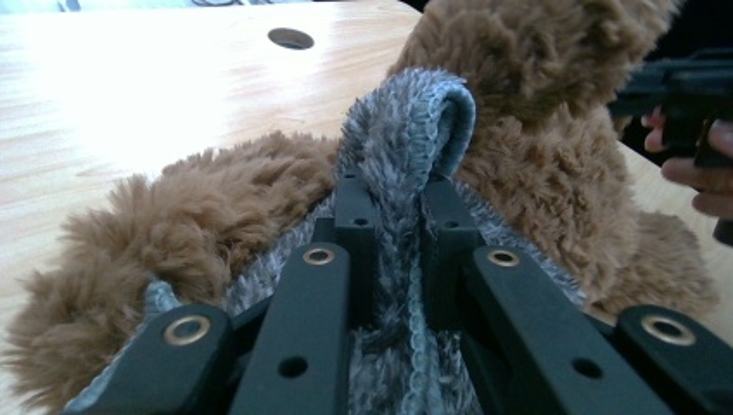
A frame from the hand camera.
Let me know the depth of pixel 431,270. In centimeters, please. Pixel 431,270 sits about 8.6cm away.
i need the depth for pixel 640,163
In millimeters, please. The camera is 404mm from pixel 640,163.
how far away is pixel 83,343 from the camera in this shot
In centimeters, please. Its depth is about 9.8cm.
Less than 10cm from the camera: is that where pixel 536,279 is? Yep
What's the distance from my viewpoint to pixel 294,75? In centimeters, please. About 36.0cm from the camera.
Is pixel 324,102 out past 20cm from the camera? Yep
